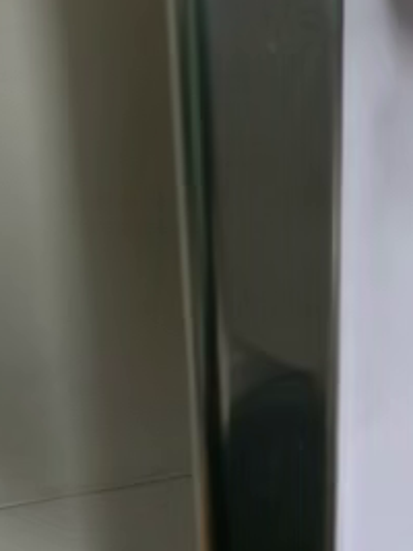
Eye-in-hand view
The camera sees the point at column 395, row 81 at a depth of 11 centimetres.
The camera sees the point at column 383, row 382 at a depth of 12 centimetres.
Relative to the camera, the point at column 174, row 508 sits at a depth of 12 centimetres.
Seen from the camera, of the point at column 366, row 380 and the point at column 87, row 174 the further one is the point at column 366, row 380.
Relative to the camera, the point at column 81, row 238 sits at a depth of 10 centimetres.
